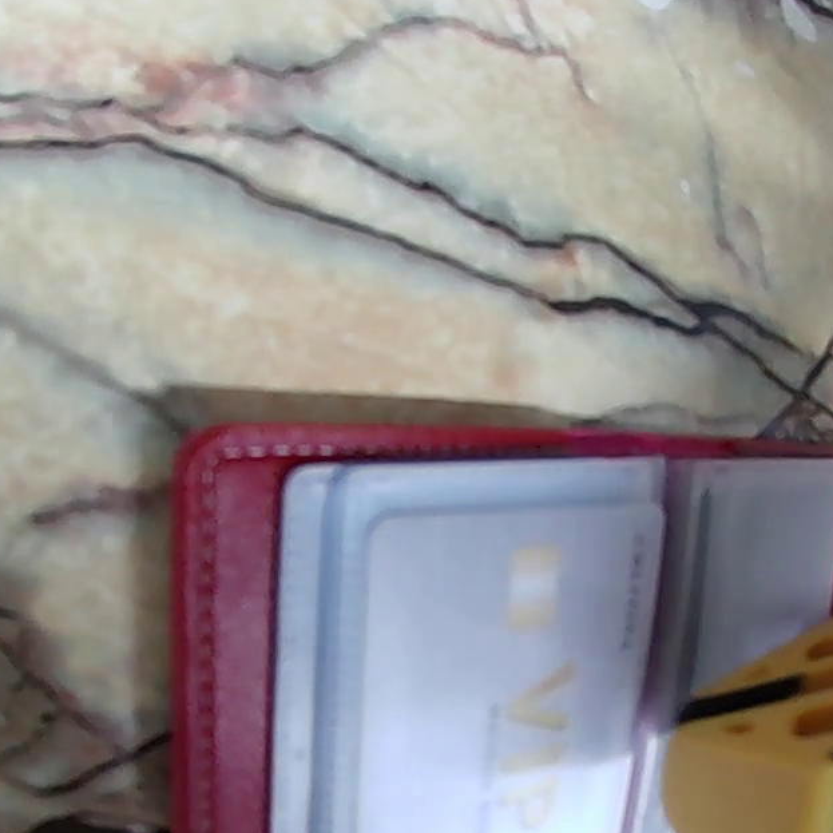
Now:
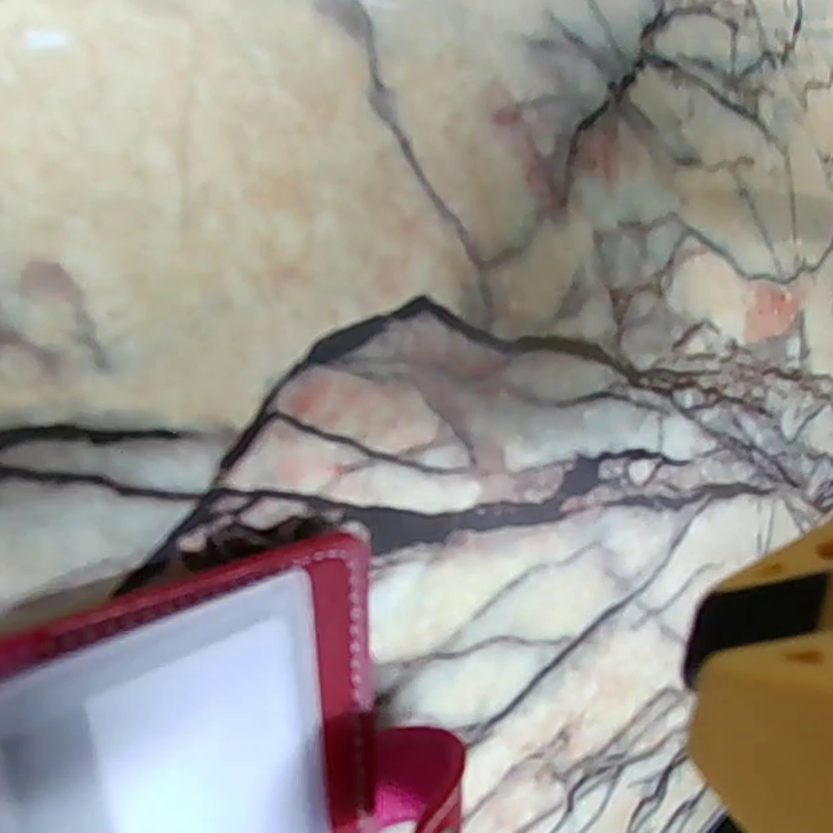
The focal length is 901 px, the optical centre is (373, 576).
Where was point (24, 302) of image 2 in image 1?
[736, 228]
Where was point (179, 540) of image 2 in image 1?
[784, 419]
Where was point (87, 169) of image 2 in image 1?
[763, 159]
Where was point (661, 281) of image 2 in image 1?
out of view
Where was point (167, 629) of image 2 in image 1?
[791, 466]
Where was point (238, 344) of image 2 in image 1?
[820, 301]
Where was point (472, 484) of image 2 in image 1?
out of view
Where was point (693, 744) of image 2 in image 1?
moved
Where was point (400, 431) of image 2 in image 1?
out of view
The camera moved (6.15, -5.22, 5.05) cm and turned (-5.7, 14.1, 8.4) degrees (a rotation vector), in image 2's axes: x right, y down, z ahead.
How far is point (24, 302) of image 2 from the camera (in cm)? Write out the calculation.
Match in image 1: (736, 228)
Lens distortion: too large to triangulate
Estimated depth ≈ 9.8 cm
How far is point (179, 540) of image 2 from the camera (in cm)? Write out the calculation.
Match in image 1: (784, 419)
Lens distortion: too large to triangulate
Estimated depth ≈ 12.4 cm
